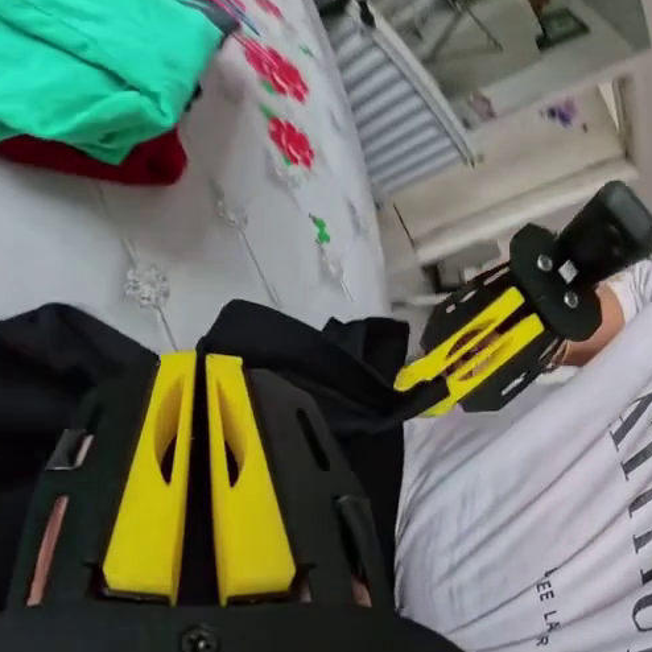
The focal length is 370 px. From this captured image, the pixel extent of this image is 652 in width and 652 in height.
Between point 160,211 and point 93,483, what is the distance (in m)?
0.175

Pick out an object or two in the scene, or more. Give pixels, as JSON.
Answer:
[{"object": "folded green garment", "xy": [45, 28]}]

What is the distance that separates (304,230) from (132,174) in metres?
0.156

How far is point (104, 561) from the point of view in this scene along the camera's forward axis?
49 millimetres

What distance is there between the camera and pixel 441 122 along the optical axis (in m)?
1.343

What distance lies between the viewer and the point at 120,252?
0.167 m

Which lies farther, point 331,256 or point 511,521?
point 331,256

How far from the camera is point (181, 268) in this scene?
0.644 feet

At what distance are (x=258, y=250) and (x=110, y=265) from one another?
112mm

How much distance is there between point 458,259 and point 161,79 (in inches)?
94.53

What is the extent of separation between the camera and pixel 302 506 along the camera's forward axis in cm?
7.3

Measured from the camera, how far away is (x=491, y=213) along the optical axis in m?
2.176

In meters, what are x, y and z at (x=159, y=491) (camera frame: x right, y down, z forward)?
(-0.033, 0.035, 0.066)

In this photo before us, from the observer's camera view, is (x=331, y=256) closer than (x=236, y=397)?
No

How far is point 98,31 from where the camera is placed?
0.397 feet

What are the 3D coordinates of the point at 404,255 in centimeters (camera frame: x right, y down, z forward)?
(48.8, -42.4, 227.3)

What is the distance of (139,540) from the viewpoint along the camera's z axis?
0.055 meters

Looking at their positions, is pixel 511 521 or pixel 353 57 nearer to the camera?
pixel 511 521
